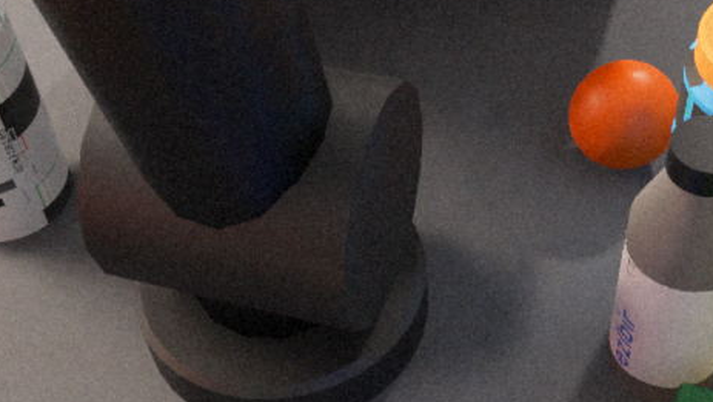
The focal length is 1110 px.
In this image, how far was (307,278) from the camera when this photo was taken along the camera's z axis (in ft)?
1.431

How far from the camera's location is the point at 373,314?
1.598ft

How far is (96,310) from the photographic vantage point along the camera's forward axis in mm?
569

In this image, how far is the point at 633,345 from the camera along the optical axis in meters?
0.486

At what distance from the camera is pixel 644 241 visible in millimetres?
441

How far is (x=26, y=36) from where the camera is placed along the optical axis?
2.379ft

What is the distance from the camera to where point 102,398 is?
533 mm

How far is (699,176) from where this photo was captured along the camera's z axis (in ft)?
1.342
